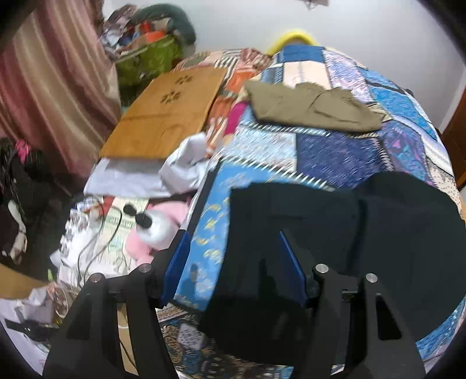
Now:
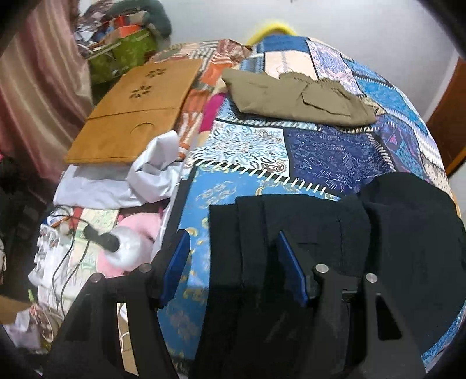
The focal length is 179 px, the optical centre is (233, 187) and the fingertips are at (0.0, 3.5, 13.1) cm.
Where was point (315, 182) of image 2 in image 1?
[317, 176]
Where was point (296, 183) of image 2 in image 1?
[300, 177]
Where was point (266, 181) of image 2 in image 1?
[275, 174]
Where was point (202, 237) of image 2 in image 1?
[223, 222]
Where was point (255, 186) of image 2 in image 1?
[266, 178]
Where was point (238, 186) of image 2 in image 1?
[252, 177]
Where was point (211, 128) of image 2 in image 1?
[234, 132]
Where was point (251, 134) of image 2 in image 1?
[268, 138]
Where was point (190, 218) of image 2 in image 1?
[213, 202]
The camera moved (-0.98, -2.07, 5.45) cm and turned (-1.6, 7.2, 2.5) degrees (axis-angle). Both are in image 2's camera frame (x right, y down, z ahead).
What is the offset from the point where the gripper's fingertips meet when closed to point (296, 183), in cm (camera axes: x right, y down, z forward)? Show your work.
In image 1: (300, 177)
Lens distortion: small
Corrected for the turn = (300, 177) rotated by (1.6, -7.2, -2.5) degrees = (275, 170)
Shift in x = 275 − 296 = -21 px
Pixels from centre = 275 − 233 = 42 px
Depth = (focal length × move right − pixels from centre × move ahead) ÷ shift = (179 × (-0.98) − 42 × 5.45) ÷ (-21) = (-175.42 − 228.9) ÷ (-21) = -404.32 ÷ (-21) = 19.3 cm
Right of the camera ≈ 7.0 cm
Down from the camera ≈ -0.5 cm
From the fingertips = (right, down, depth) − fingertips = (7.0, -0.5, 19.3) − (0.0, 3.5, 13.1) = (7.0, -4.0, 6.2) cm
Between the fingers? no
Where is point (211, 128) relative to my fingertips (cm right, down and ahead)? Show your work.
In image 1: (234, 132)
Lens distortion: small
Corrected for the turn = (234, 132) rotated by (1.6, -7.2, -2.5) degrees = (209, 127)
Shift in x = 209 − 211 = -2 px, too small to triangulate
Depth ≈ 29.4 cm
Right of the camera ≈ -3.7 cm
Down from the camera ≈ -10.2 cm
From the fingertips = (right, down, depth) − fingertips = (-3.7, -10.2, 29.4) − (0.0, 3.5, 13.1) = (-3.7, -13.7, 16.3) cm
Between the fingers? no
